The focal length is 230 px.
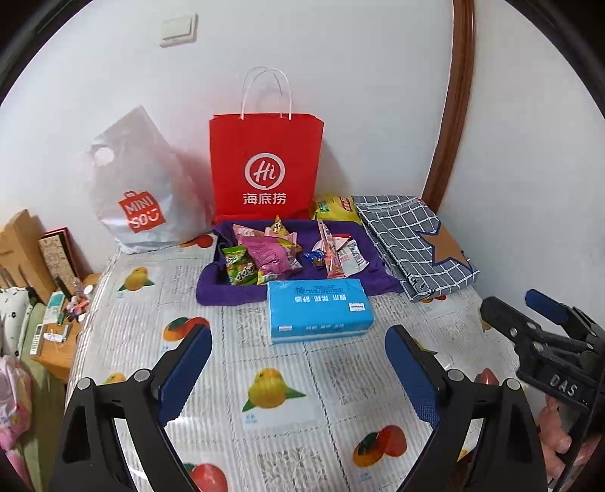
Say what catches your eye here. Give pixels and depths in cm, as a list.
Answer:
- blue tissue pack (320, 310): 32.5 cm
- purple tray (227, 293): 37.1 cm
- snacks (287, 256): 41.9 cm
- fruit-print tablecloth (280, 397): 27.5 cm
- fruit-print table cover (340, 379): 30.5 cm
- red paper bag (265, 170): 45.6 cm

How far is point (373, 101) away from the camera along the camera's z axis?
0.494m

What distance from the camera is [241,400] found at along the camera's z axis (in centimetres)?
26.5

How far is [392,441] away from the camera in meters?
0.229

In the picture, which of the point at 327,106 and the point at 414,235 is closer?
the point at 327,106

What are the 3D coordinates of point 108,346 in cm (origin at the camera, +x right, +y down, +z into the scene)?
(-32.3, 14.2, 27.8)

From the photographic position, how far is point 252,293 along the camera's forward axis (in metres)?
0.379

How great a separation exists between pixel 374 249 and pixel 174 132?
54.8 cm

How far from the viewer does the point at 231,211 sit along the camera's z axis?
50.7 cm

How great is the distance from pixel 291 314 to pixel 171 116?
520mm

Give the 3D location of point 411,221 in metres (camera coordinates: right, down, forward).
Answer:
(0.320, -0.118, 0.593)

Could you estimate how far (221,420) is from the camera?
239 mm

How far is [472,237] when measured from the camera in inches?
22.76

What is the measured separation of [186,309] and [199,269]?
10.2cm

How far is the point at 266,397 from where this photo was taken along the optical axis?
0.896 feet

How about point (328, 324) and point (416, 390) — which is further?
point (328, 324)

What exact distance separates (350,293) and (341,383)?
5.46 inches

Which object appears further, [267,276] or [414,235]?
[414,235]
